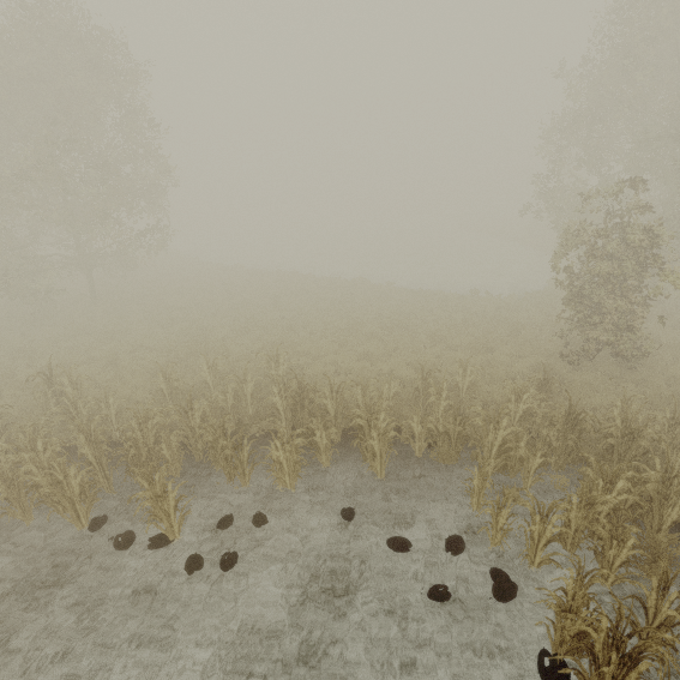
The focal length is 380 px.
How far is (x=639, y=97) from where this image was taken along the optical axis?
1754cm

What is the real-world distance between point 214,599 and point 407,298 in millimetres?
16846

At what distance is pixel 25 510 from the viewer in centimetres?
799

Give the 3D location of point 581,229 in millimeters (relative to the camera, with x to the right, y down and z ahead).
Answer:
(6916, -3166, 10735)

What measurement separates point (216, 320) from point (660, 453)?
55.1ft

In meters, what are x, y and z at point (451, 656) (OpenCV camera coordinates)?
(1.62, 4.59, 5.42)

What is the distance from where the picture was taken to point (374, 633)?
19.0 ft

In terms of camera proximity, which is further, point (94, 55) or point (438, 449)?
point (94, 55)

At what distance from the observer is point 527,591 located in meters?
6.19

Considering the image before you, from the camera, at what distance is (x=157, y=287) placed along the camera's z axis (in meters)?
25.8

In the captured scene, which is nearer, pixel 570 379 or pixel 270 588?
pixel 270 588

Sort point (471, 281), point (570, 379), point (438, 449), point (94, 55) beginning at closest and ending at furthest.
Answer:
1. point (438, 449)
2. point (570, 379)
3. point (94, 55)
4. point (471, 281)

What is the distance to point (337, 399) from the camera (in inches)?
376

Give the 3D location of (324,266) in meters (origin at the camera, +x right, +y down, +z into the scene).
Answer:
(-1.32, -6.49, 34.21)

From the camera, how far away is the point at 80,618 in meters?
6.29

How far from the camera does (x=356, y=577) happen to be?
662 cm

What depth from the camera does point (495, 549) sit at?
6.92 meters

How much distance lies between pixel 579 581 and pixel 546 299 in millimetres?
17112

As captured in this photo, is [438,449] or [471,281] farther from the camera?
[471,281]

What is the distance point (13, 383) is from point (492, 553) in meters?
14.7

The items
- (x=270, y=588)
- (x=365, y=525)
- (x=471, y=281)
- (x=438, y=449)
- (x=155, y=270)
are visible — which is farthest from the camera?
(x=155, y=270)

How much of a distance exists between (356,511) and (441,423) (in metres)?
2.72
